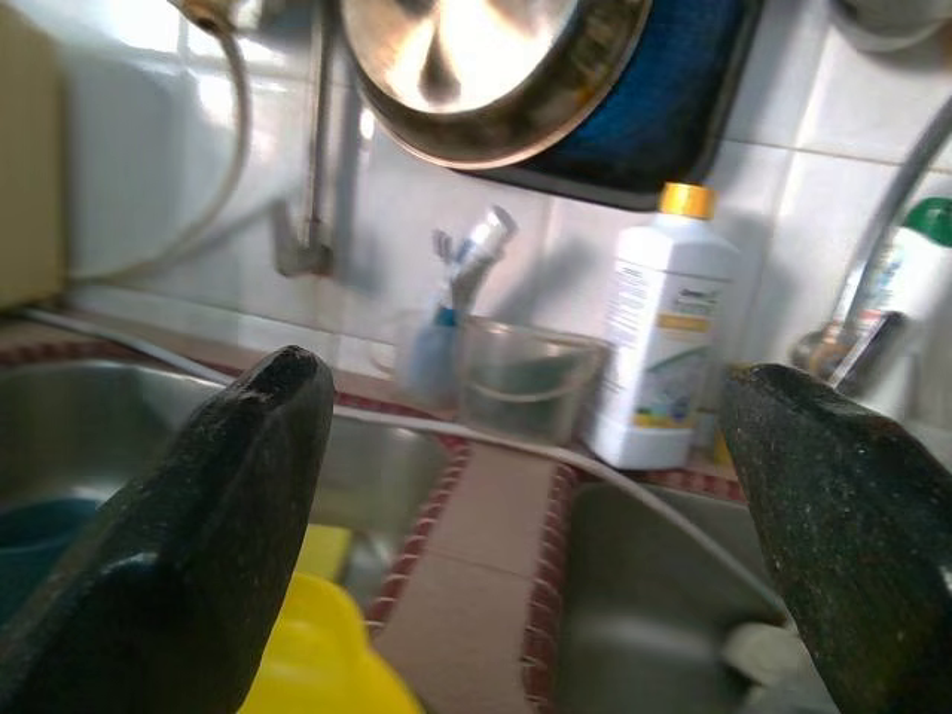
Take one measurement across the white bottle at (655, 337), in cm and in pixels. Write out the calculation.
Real span ≈ 22.8 cm
Edges: (623, 467), (693, 186)
Span in pixels = √((693 − 623)² + (467 − 186)²) = 290 px
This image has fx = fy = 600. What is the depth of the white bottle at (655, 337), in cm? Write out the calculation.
Depth = focal length × real span / span in pixels = 600 × 22.8 / 290 = 47.2 cm
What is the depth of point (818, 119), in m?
0.498
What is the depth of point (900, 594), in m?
0.061
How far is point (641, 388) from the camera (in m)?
0.467
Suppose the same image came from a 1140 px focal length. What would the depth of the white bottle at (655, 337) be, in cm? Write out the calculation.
Depth = focal length × real span / span in pixels = 1140 × 22.8 / 290 = 89.6 cm
